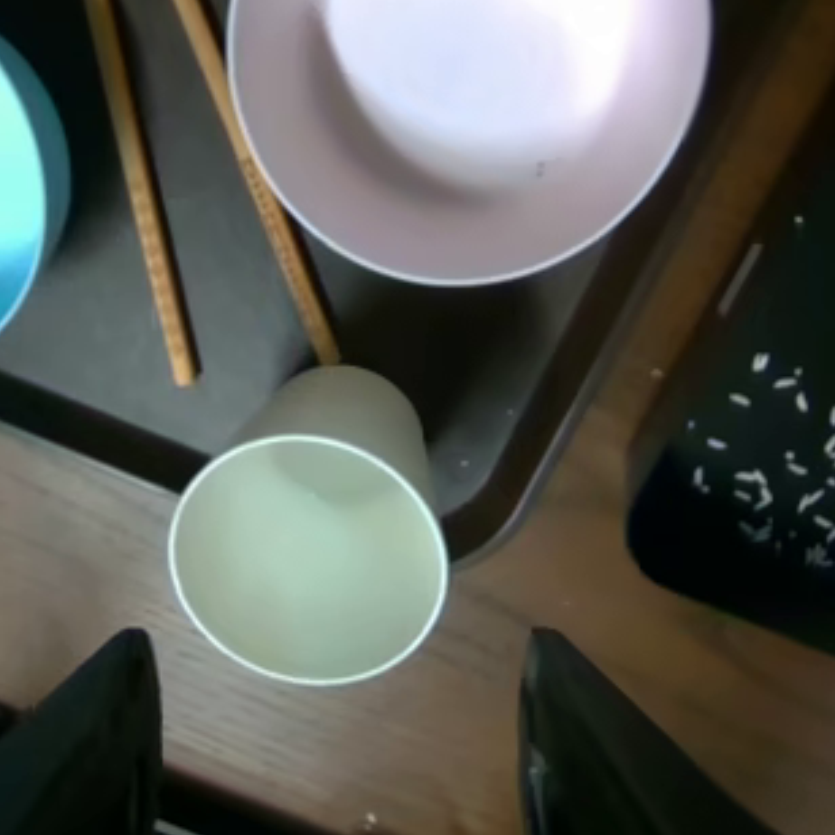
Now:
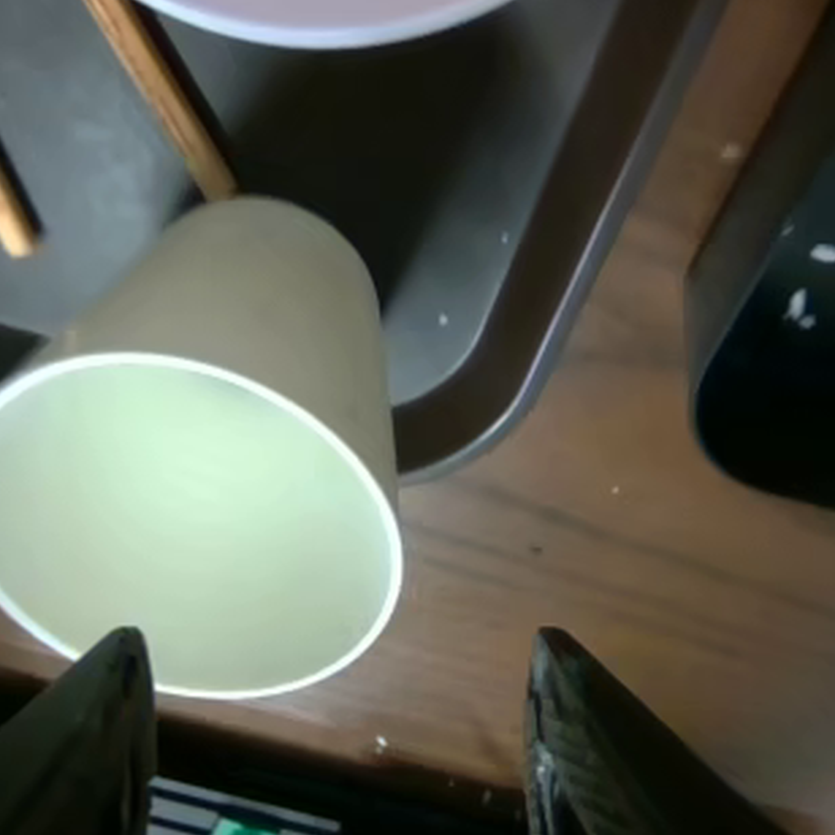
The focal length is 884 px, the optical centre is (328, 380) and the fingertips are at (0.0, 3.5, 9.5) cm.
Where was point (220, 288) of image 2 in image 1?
[348, 415]
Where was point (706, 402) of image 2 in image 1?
[634, 524]
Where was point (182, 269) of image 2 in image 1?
[321, 402]
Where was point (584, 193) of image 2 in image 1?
[564, 388]
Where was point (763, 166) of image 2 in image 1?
[676, 382]
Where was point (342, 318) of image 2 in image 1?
[409, 444]
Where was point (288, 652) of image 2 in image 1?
[356, 650]
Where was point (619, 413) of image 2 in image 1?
[574, 544]
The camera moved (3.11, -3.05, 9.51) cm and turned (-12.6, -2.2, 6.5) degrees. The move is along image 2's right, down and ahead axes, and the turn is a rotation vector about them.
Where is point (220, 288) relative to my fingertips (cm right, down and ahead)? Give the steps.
Same point in image 1: (348, 415)
Lens distortion: small
Without the rotation = (348, 415) rotated by (12.6, 2.2, -6.5) degrees = (375, 215)
Disparity in x = 375 - 220 = 155 px
Pixels from centre = 375 - 328 = 47 px
Depth = (focal length * move right - pixels from centre * move ahead) / disparity = (884 * 3.11 - 47 * 9.51) / 155 = (2749.24 - 446.97) / 155 = 2302.27 / 155 = 14.9 cm
Right of the camera = (x - centre x) * depth / focal length = (220 - 328) * 14.9 / 884 = -1.8 cm
Down from the camera = (y - centre y) * depth / focal length = (288 - 380) * 14.9 / 884 = -1.6 cm
Offset = (right, down, depth) - fingertips = (-1.8, -1.6, 14.9) - (0.0, 3.5, 9.5) = (-1.8, -5.1, 5.4) cm
Would the fingertips close on that exact spot? no
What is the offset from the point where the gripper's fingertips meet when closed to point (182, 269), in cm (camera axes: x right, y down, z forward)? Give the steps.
Same point in image 1: (321, 402)
Lens distortion: small
Without the rotation = (321, 402) rotated by (12.6, 2.2, -6.5) degrees = (347, 204)
Disparity in x = 347 - 182 = 165 px
Pixels from centre = 347 - 328 = 19 px
Depth = (focal length * move right - pixels from centre * move ahead) / disparity = (884 * 3.11 - 19 * 9.51) / 165 = (2749.24 - 180.69) / 165 = 2568.55 / 165 = 15.6 cm
Right of the camera = (x - centre x) * depth / focal length = (182 - 328) * 15.6 / 884 = -2.6 cm
Down from the camera = (y - centre y) * depth / focal length = (269 - 380) * 15.6 / 884 = -2.0 cm
Offset = (right, down, depth) - fingertips = (-2.6, -2.0, 15.6) - (0.0, 3.5, 9.5) = (-2.6, -5.5, 6.1) cm
Would the fingertips close on that exact spot? no
